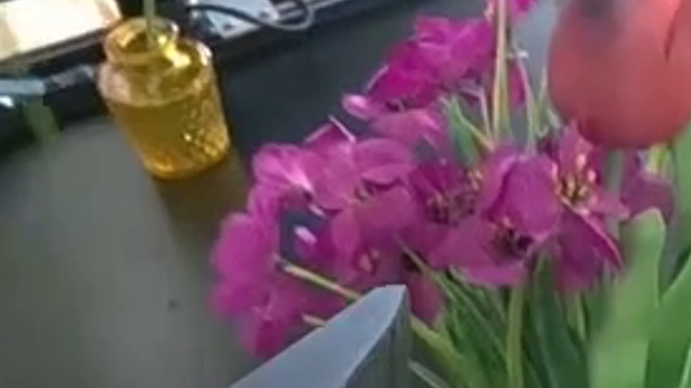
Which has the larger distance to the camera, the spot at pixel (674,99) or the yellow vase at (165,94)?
yellow vase at (165,94)
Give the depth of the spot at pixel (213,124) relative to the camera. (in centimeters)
60.8
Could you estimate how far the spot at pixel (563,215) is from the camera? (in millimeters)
163
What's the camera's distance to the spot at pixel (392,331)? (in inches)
3.6
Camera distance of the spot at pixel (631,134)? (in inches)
6.7
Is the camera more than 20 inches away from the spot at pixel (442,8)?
yes
